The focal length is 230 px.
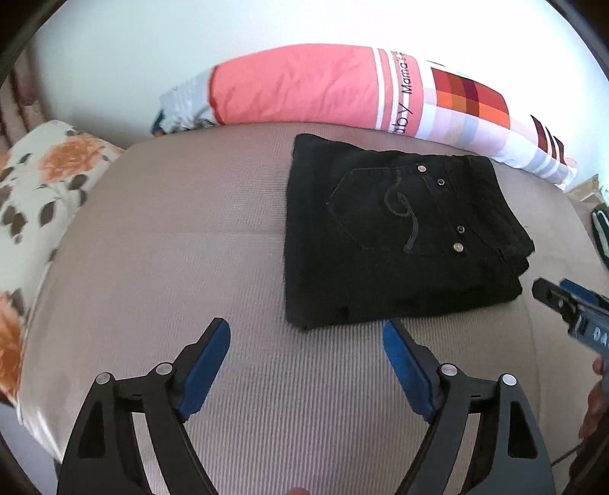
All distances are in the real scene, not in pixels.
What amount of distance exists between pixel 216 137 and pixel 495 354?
508mm

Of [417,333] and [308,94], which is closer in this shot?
[417,333]

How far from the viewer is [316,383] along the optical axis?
0.517 ft

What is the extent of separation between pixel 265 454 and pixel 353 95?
0.454m

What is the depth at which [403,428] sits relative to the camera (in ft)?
0.433

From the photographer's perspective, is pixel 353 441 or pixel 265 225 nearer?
pixel 353 441

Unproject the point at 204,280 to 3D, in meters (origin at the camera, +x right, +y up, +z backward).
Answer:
(-0.095, -0.022, -0.206)

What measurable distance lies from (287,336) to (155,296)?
0.454ft

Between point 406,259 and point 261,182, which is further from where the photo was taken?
point 261,182

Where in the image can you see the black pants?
(400, 236)

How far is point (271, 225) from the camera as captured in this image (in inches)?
9.55

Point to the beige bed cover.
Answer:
(190, 248)

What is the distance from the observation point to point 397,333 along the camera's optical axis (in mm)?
98

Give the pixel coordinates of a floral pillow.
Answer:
[42,183]

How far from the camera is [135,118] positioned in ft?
1.355

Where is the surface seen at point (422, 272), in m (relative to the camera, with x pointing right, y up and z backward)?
(0.095, -0.013, -0.174)

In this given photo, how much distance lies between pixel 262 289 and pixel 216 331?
4.17 inches

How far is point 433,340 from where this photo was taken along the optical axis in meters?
0.171

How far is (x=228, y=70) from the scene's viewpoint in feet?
1.013

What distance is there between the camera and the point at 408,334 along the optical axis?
9.4cm
